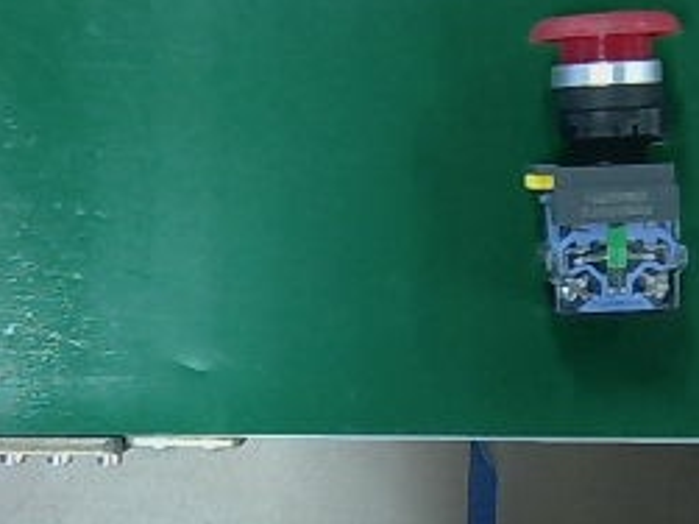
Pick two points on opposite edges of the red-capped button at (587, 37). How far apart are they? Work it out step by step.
True size: about 4.1 cm
Endpoints: (530, 41), (677, 33)
Apparent size = sqrt((677 - 530)^2 + (41 - 33)^2) = 147 px
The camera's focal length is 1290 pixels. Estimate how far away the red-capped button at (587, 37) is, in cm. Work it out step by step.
Depth = focal length * true size / apparent size = 1290 * 4.1 / 147 = 36.0 cm
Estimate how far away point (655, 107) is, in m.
0.356
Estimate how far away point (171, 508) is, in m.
0.450
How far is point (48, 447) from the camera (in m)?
0.375
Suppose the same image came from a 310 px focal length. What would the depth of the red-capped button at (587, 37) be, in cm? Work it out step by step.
Depth = focal length * true size / apparent size = 310 * 4.1 / 147 = 8.6 cm
